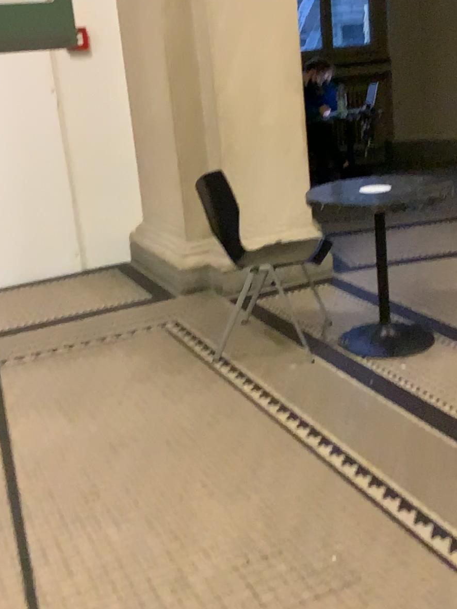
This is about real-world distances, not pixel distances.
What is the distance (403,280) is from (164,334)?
1.37m

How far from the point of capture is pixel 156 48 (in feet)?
14.8

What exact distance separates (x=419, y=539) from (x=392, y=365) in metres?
1.21

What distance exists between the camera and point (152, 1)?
14.5ft

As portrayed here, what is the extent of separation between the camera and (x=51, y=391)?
3.53 meters

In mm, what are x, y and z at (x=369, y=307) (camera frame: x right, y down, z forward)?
(713, 14, 4157)

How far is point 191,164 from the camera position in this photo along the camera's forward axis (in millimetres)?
4746

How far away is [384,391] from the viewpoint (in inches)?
127

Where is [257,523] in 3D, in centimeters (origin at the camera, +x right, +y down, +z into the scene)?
(8, 64, 248)

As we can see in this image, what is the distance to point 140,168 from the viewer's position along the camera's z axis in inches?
195

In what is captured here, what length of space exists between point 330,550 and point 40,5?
161cm

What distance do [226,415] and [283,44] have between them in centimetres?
233

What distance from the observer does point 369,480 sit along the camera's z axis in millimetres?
2633

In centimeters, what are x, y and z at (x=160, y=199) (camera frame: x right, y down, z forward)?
(-41, -63, 492)

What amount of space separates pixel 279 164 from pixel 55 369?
70.0 inches

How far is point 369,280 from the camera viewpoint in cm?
456

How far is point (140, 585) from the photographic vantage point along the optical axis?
2263mm
